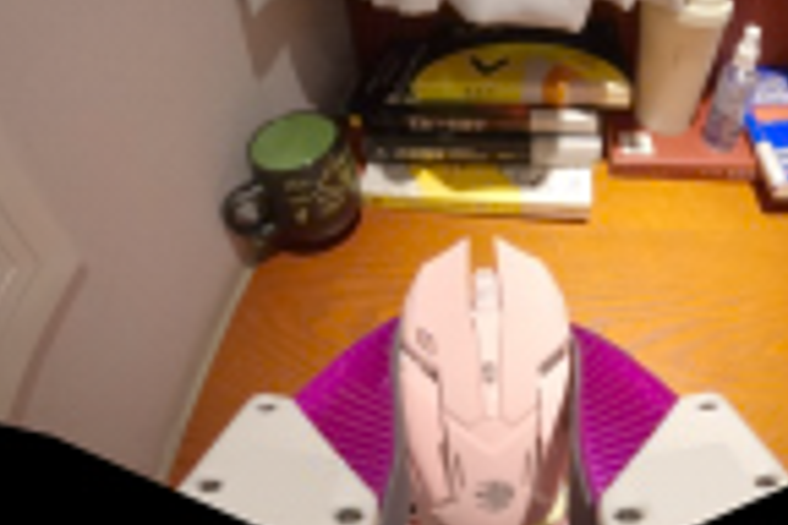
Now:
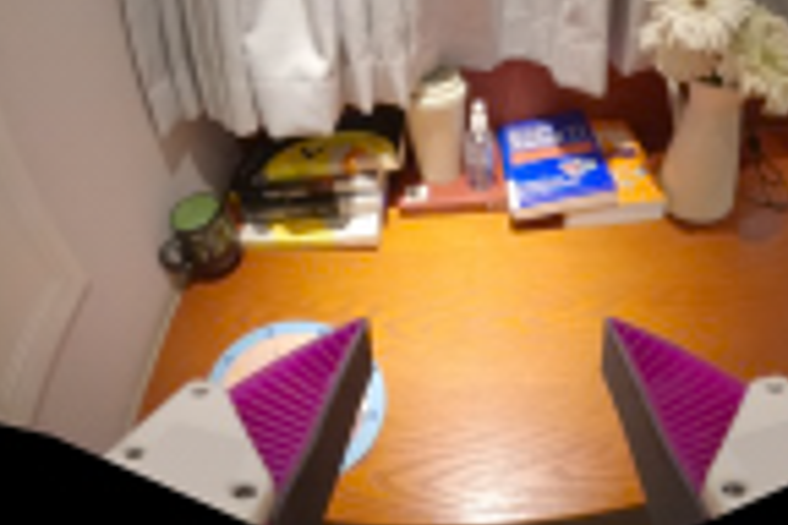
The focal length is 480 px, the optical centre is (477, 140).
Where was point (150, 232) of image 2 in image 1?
[214, 169]
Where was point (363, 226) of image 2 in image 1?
[569, 186]
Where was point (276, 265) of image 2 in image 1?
[421, 235]
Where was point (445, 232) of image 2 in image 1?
[679, 206]
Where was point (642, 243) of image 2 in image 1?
out of view
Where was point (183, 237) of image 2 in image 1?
[269, 181]
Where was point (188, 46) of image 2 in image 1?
out of view
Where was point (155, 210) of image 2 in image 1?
[226, 134]
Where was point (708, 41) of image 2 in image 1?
out of view
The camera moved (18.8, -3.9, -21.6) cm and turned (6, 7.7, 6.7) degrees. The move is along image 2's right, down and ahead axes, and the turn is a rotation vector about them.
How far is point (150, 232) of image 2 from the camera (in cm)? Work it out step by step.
In image 1: (214, 169)
Lens distortion: too large to triangulate
Estimated depth ≈ 51.8 cm
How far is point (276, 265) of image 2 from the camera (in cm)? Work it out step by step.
In image 1: (421, 235)
Lens distortion: too large to triangulate
Estimated depth ≈ 61.6 cm
